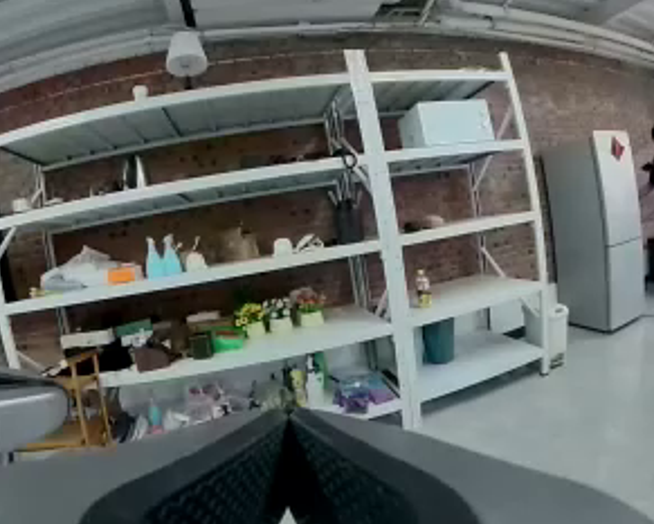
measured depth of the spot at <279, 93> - 1.5 meters
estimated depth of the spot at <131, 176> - 1.4 meters
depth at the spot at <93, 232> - 1.8 meters
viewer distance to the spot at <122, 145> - 1.7 meters
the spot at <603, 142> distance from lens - 2.0 meters
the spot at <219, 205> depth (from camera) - 2.0 meters
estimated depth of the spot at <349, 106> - 1.9 meters
